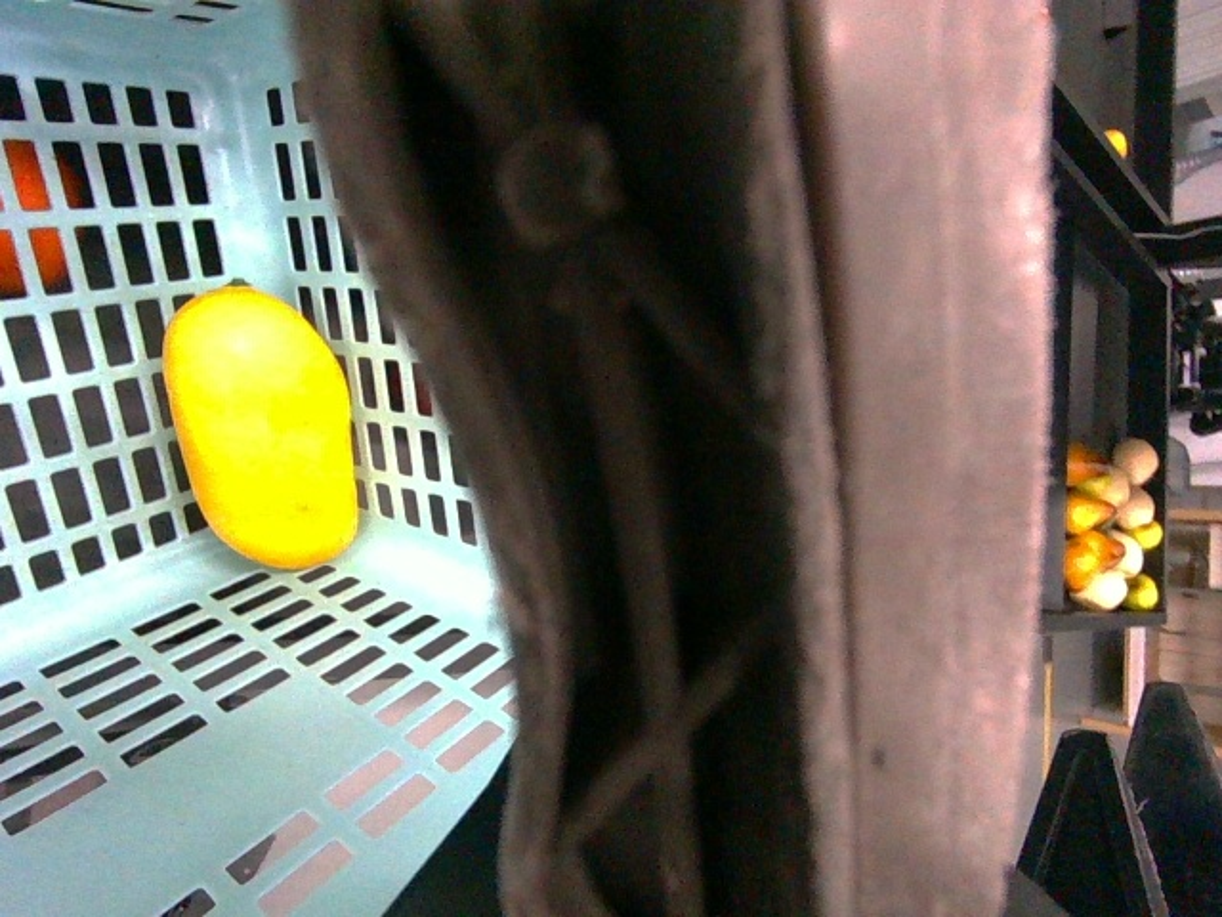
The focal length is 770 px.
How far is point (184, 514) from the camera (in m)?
0.30
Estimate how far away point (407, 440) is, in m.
0.30
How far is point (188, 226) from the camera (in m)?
0.28
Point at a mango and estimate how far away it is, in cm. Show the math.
Location: (262, 423)
Endpoints: (230, 285), (301, 567)
Size in pixels = √((301 - 230)² + (567 - 285)²) = 291 px
Actual size ≈ 10.8 cm
Distance = focal length · actual size / size in pixels = 770 · 10.8 / 291 = 28.6 cm
